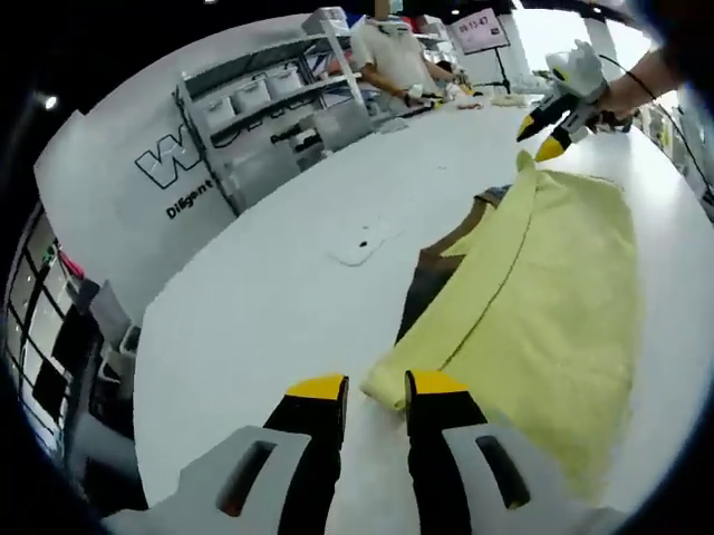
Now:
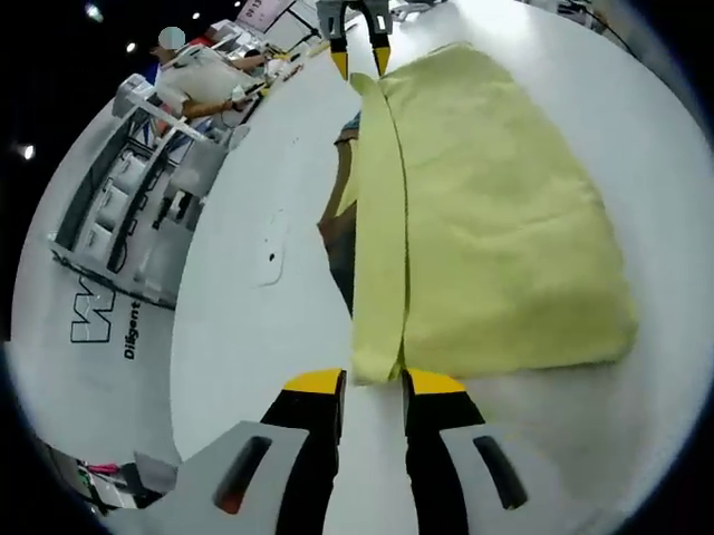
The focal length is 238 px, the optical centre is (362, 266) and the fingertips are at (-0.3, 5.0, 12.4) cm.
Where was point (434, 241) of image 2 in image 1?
[500, 329]
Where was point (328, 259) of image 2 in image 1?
[412, 281]
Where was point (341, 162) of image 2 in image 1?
[471, 215]
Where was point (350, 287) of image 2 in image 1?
[414, 317]
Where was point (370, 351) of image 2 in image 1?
[390, 376]
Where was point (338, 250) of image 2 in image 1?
[425, 282]
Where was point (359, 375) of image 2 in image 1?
[373, 386]
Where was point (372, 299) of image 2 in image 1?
[423, 340]
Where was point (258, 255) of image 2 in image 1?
[350, 234]
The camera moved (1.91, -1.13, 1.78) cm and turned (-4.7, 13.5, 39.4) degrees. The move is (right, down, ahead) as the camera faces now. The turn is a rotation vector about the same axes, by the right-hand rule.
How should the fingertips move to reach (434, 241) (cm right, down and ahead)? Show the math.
Match in image 1: (500, 329)
Lens distortion: too large to triangulate
Depth by eye ≈ 14.5 cm
Right of the camera = (x − centre x) × depth ÷ focal length = (434 − 362) × 14.5 ÷ 238 = 4.4 cm
Down from the camera = (y − centre y) × depth ÷ focal length = (241 − 266) × 14.5 ÷ 238 = -1.5 cm
Offset = (right, down, depth) − fingertips = (4.4, -1.5, 14.5) − (-0.3, 5.0, 12.4) = (4.7, -6.5, 2.1) cm
Would the fingertips close on that exact spot? no
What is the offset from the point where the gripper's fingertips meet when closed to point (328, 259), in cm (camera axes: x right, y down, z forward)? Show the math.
Match in image 1: (412, 281)
Lens distortion: small
With the camera's turn undone = (412, 281) rotated by (4.7, -13.5, -39.4) degrees = (351, 247)
Parallax in x = 351 − 328 = 23 px
Pixels from centre = 351 − 362 = -11 px
Depth = (focal length × move right − pixels from centre × move ahead) ÷ parallax = (238 × 1.91 − (-11) × 1.78) ÷ 23 = (454.58 − (-19.58)) ÷ 23 = 474.16 ÷ 23 = 20.6 cm
Right of the camera = (x − centre x) × depth ÷ focal length = (328 − 362) × 20.6 ÷ 238 = -2.9 cm
Down from the camera = (y − centre y) × depth ÷ focal length = (259 − 266) × 20.6 ÷ 238 = -0.6 cm
Offset = (right, down, depth) − fingertips = (-2.9, -0.6, 20.6) − (-0.3, 5.0, 12.4) = (-2.6, -5.6, 8.2) cm
Would the fingertips close on that exact spot? no
